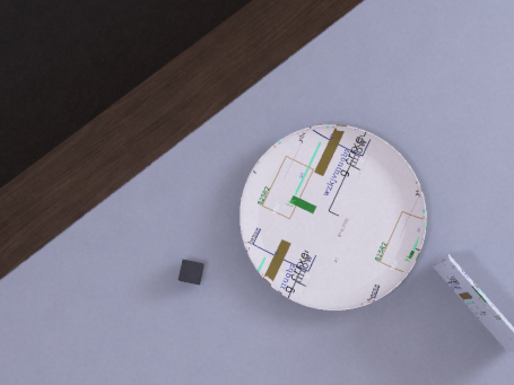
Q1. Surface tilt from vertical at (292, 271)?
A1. 89 deg

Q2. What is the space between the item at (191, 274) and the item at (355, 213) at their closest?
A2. 5 cm

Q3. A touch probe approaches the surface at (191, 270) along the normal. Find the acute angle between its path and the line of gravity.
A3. 0 deg

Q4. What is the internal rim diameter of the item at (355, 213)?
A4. 22 cm

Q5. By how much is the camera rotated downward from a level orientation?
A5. 80 deg

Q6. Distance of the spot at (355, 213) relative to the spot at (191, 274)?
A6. 21 cm

